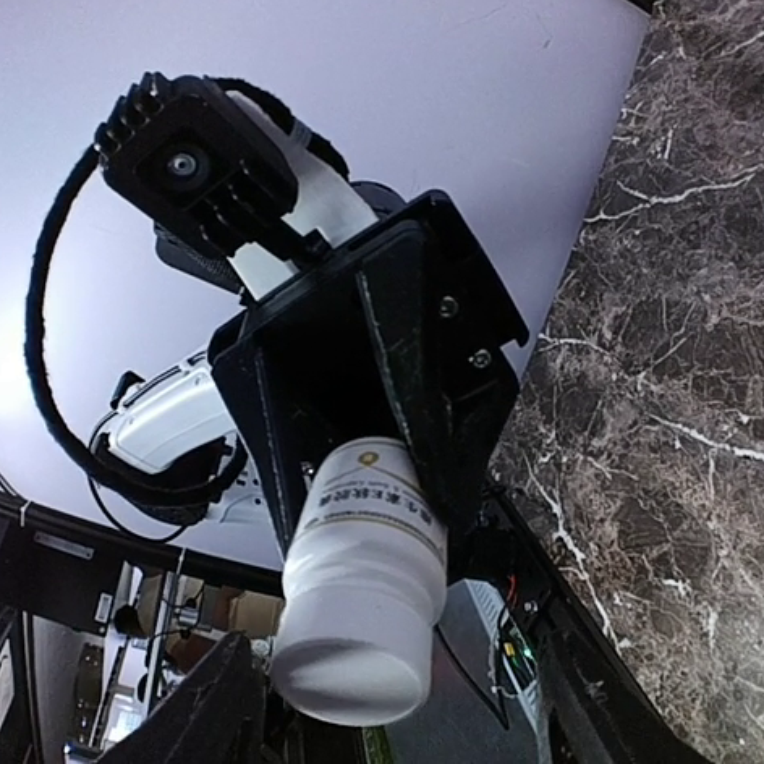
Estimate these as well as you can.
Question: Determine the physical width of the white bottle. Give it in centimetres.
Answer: 3.2

